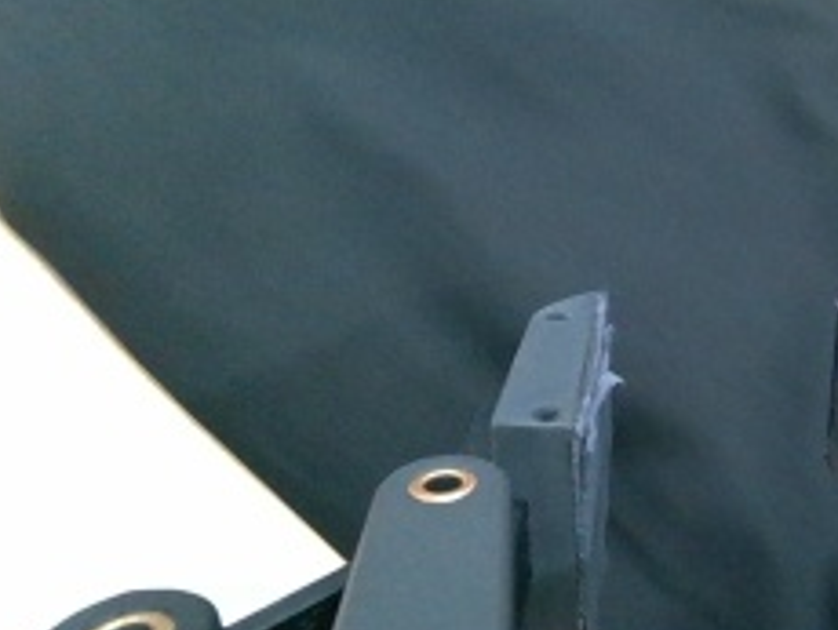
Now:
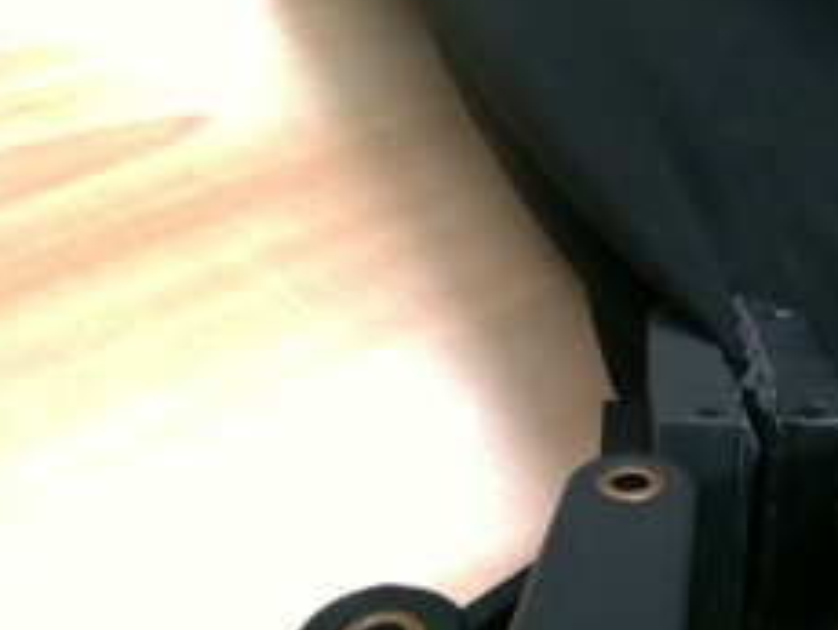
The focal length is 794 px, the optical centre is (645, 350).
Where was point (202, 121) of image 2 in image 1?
out of view
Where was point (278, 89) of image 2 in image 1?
out of view
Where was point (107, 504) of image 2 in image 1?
out of view
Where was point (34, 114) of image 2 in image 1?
out of view
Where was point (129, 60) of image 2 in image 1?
out of view
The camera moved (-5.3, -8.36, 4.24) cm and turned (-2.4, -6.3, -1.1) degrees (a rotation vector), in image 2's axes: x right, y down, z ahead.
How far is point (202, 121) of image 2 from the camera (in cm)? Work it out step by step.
Same point in image 1: out of view, so can't triangulate
Depth ≈ 12.6 cm
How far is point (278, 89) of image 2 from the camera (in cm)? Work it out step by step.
Same point in image 1: out of view, so can't triangulate
Depth ≈ 13.2 cm
